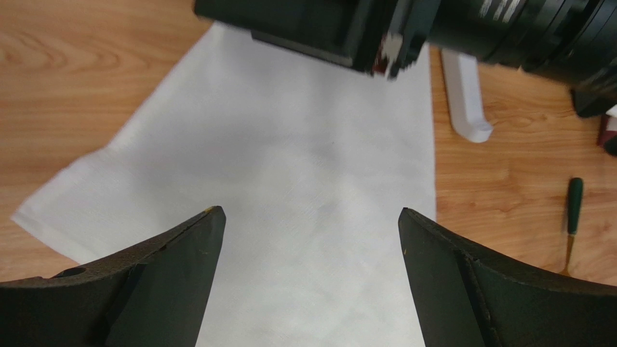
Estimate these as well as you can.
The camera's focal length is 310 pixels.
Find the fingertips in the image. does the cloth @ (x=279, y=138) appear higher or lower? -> higher
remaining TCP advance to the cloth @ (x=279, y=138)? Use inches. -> 4.3
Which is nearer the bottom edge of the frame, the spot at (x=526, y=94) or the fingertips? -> the fingertips
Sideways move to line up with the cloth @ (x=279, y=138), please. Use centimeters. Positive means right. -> -2.7
